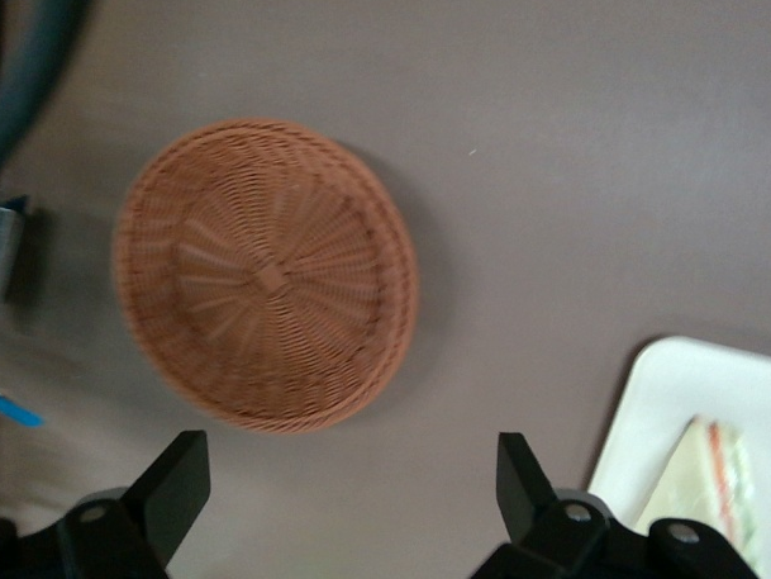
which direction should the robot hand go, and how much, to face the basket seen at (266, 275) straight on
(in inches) Roughly 4.4 in to the left and 0.2 in up.
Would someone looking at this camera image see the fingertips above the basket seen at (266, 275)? No.
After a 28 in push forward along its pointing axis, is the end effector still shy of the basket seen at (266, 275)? no
